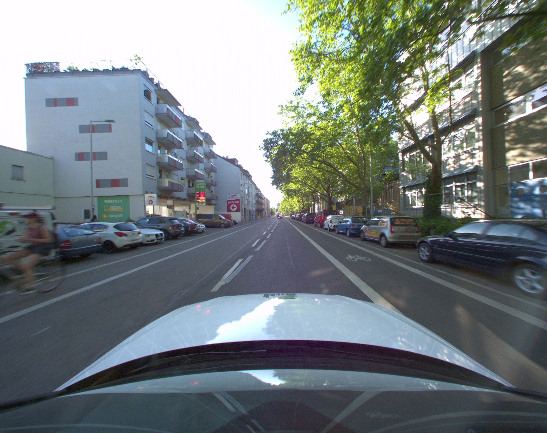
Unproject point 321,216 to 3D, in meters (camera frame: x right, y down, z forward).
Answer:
(4.85, 0.12, 22.60)

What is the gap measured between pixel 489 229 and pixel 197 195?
29300 mm

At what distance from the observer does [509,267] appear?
413cm

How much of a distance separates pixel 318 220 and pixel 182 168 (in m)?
21.1

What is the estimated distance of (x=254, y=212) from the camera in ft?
229

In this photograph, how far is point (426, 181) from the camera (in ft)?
42.8

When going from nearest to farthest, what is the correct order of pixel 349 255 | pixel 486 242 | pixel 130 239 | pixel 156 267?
1. pixel 486 242
2. pixel 156 267
3. pixel 349 255
4. pixel 130 239

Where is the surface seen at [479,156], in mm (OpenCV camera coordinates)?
(13241, -3768, 13433)

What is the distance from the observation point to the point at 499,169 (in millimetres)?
13310

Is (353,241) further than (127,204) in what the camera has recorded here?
No

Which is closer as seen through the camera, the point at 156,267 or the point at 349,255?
the point at 156,267

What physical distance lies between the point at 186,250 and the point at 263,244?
3.62 m

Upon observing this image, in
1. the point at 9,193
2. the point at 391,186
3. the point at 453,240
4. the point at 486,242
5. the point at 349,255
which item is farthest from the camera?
the point at 391,186

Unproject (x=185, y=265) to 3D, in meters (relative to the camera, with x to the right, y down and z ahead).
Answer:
(-2.89, 1.56, 6.43)

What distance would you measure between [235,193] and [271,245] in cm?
3846

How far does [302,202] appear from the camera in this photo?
76.2 metres

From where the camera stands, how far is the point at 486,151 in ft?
43.3

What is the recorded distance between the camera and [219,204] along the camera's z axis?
154ft

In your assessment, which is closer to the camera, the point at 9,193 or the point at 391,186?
the point at 9,193

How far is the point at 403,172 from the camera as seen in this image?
2171 centimetres

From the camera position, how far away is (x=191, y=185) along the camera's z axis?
3281 cm

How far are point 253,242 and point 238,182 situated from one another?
3751cm

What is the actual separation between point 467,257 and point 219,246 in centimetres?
919
